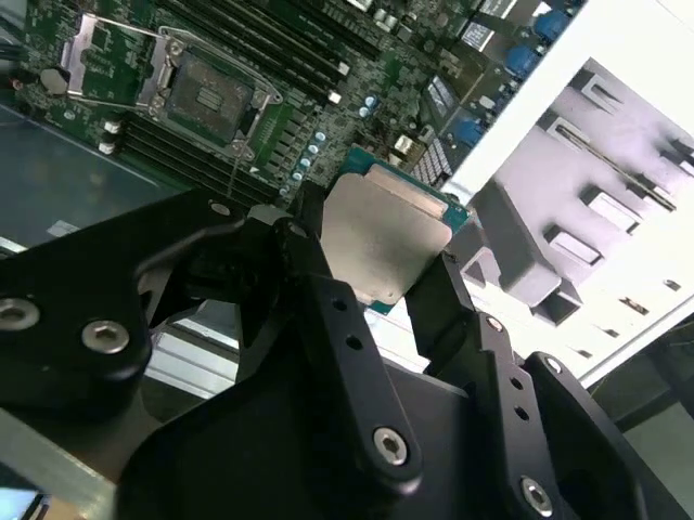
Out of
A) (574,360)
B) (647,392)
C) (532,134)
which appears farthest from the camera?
(647,392)

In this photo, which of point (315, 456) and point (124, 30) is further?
point (124, 30)

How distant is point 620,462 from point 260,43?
13.16 inches

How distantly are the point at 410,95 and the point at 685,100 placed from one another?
22.3 cm

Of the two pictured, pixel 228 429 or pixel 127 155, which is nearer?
pixel 228 429

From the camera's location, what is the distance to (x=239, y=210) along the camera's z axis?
0.106 metres

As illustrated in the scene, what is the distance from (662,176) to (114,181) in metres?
0.474

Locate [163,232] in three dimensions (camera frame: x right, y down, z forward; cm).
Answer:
(-3.7, -0.5, 8.6)

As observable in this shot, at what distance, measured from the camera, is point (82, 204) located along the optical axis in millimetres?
321

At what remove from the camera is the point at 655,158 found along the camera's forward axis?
367mm

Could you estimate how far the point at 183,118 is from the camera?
1.167 ft

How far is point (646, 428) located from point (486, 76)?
6.844 ft

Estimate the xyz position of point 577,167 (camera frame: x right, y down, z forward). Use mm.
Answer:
(204, -80, 375)

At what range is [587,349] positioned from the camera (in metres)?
0.500

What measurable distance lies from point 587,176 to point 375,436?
1.290 feet

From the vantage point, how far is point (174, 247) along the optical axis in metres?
0.084

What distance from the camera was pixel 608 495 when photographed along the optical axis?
0.084 metres

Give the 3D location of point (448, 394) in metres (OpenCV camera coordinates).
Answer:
(0.021, 0.028, 0.089)

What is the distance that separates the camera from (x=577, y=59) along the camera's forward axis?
183 millimetres

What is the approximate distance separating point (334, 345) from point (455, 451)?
29mm

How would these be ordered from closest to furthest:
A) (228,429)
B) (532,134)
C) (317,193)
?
(228,429)
(317,193)
(532,134)

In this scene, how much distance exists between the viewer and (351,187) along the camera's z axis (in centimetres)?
13.2

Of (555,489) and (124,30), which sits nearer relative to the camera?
(555,489)
